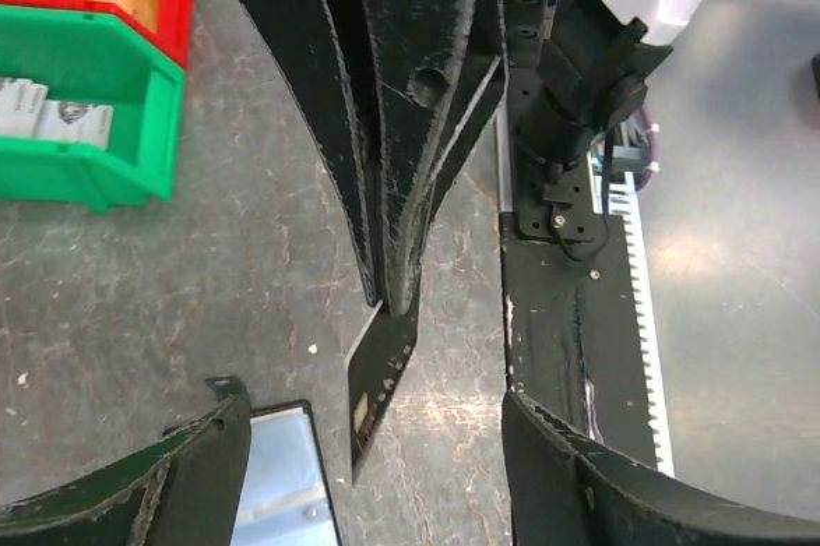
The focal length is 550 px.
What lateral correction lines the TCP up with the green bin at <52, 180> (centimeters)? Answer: left by 23.5 centimeters
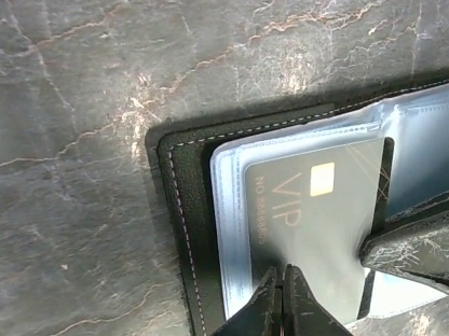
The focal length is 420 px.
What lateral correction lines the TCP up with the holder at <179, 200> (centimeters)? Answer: left by 3.0 centimeters
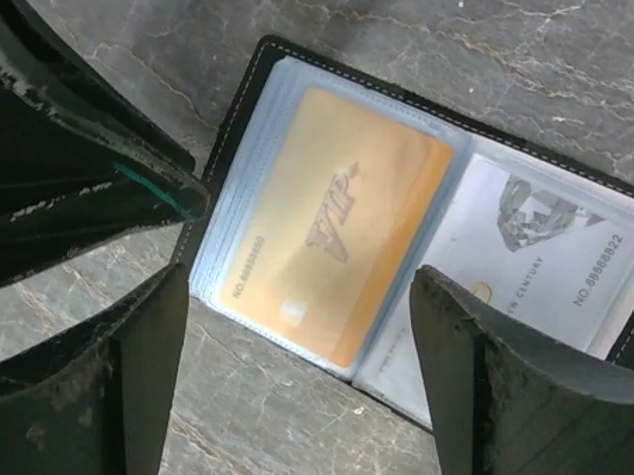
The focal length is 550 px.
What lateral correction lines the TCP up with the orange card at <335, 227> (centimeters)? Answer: right by 1.3 centimeters
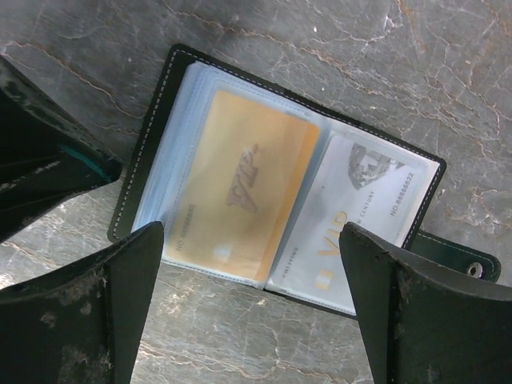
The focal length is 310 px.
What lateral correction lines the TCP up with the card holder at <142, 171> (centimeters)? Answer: left by 5.3 centimeters
